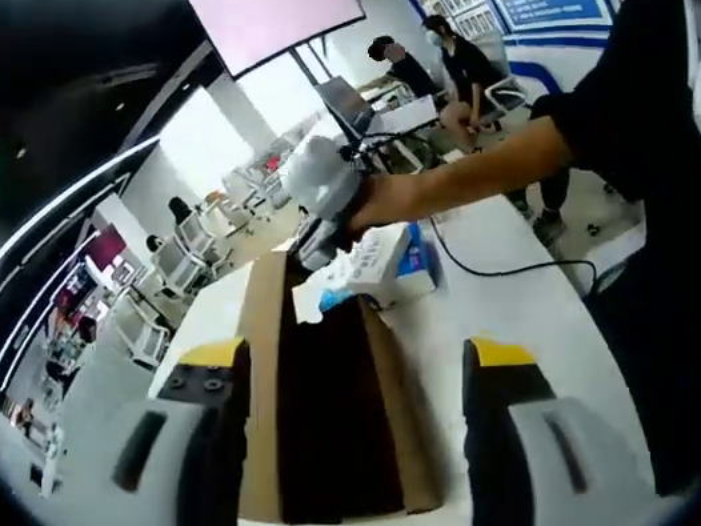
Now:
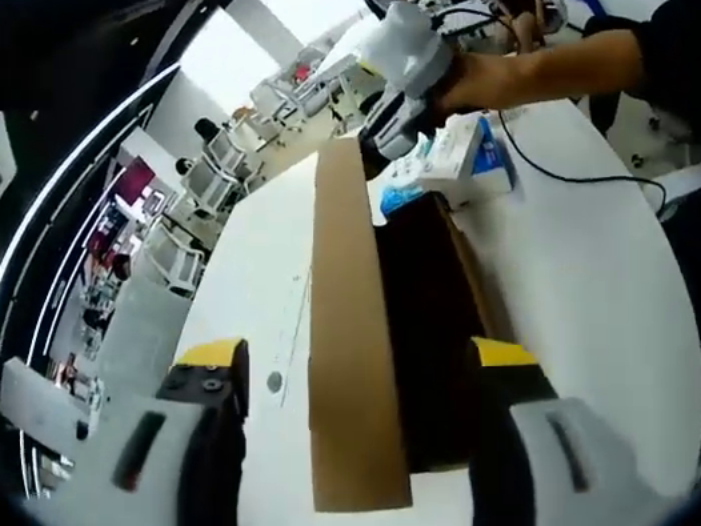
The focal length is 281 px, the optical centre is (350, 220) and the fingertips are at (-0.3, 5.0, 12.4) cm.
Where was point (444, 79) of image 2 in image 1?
[353, 202]
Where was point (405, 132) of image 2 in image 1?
[322, 249]
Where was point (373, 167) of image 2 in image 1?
[299, 276]
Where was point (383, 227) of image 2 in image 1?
[317, 324]
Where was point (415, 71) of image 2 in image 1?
[326, 198]
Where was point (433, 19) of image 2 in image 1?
[344, 149]
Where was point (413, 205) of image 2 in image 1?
[342, 306]
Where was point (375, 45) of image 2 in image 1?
[292, 180]
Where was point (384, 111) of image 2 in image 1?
[309, 228]
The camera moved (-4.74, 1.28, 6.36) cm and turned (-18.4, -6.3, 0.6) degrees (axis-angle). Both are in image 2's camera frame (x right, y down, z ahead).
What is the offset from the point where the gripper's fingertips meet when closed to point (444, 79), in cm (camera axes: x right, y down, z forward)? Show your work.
In image 1: (353, 202)
Lens distortion: too large to triangulate
Depth ≈ 22.4 cm
Right of the camera ≈ 8.6 cm
Down from the camera ≈ -12.9 cm
Offset = (right, down, depth) − fingertips = (8.6, -12.9, 22.4) − (-0.3, 5.0, 12.4) = (8.9, -17.9, 10.0) cm
Between the fingers? no
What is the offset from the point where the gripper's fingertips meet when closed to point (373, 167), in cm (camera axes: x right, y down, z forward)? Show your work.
In image 1: (299, 276)
Lens distortion: small
Corrected for the turn = (299, 276) rotated by (18.4, 6.3, -0.6) degrees = (331, 185)
Shift in x = 331 − 373 = -42 px
Pixels from centre = 331 − 350 = -19 px
Depth = (focal length × move right − pixels from centre × move ahead) / shift = (281 × (-4.74) − (-19) × 6.36) / (-42) = (-1331.94 − (-120.84)) / (-42) = -1211.1 / (-42) = 28.8 cm
Right of the camera = (x − centre x) × depth / focal length = (373 − 350) × 28.8 / 281 = 2.4 cm
Down from the camera = (y − centre y) × depth / focal length = (167 − 220) × 28.8 / 281 = -5.4 cm
Offset = (right, down, depth) − fingertips = (2.4, -5.4, 28.8) − (-0.3, 5.0, 12.4) = (2.7, -10.4, 16.4) cm
Between the fingers? no
